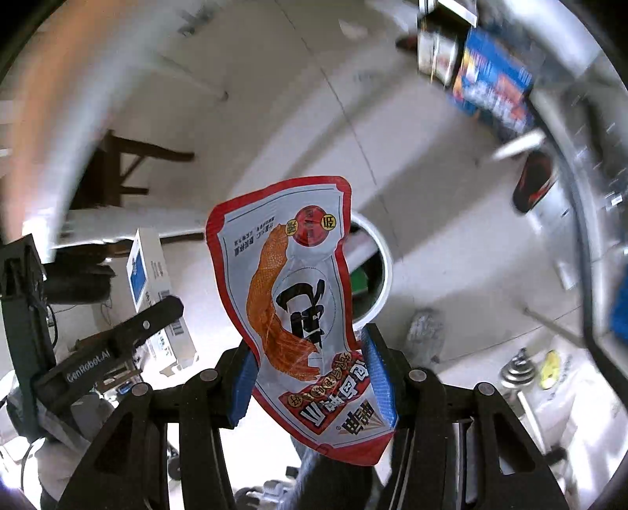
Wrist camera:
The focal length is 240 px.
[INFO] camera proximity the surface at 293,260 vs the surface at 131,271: surface at 293,260
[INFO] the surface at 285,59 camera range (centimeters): 66.1
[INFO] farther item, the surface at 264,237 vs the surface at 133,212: surface at 133,212
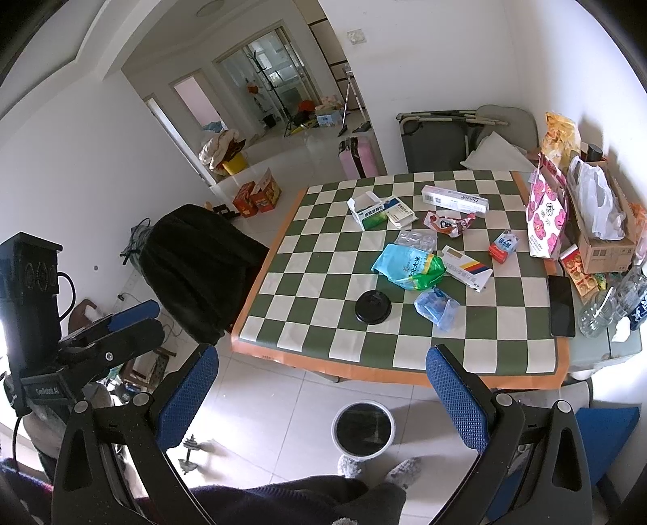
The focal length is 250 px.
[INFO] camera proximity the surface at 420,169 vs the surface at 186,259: surface at 186,259
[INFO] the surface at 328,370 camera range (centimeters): 49.7
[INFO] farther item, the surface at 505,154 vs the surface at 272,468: surface at 272,468
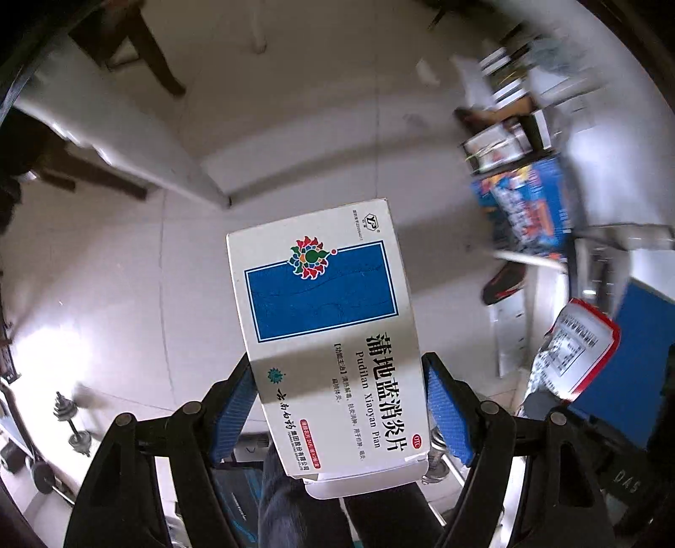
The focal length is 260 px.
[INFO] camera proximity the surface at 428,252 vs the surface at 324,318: surface at 324,318
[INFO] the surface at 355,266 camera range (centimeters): 9.4
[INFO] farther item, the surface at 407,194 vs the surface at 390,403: surface at 407,194
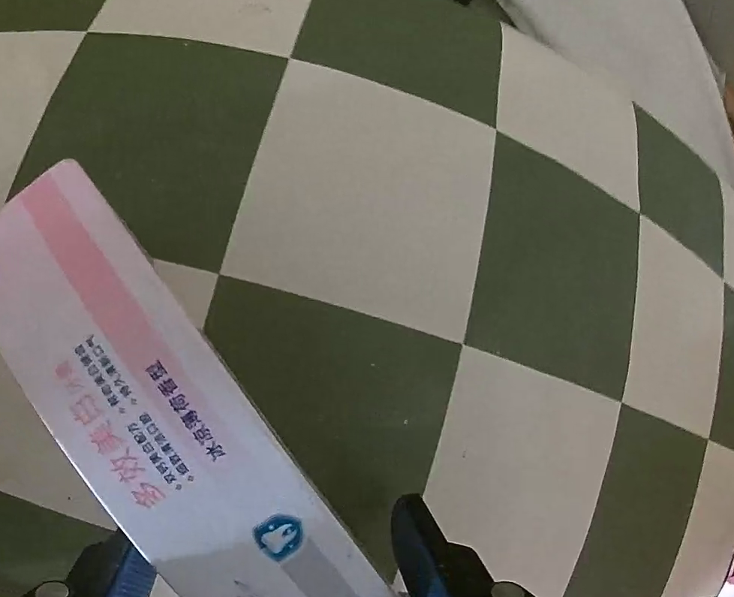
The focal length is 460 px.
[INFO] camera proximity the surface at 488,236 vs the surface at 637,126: surface at 488,236
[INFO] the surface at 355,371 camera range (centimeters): 13.9
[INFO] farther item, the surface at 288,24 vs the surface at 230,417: surface at 288,24
